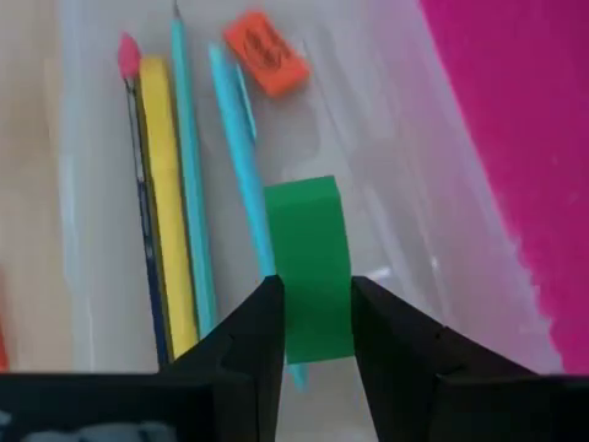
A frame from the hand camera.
Measured from the camera, the closer of the spot at pixel column 411, row 253 and the spot at pixel column 394, row 395 is the spot at pixel column 394, row 395.
The camera sees the spot at pixel column 33, row 281 at a depth of 163 mm.
The spot at pixel column 59, row 82 sits 191 mm from the camera.
Comparing how far the spot at pixel column 112, row 76 and the spot at pixel column 232, row 307 are from the camera, the nearer is the spot at pixel column 232, row 307.
The distance between the lens and the spot at pixel column 522, row 228 is 155 mm.
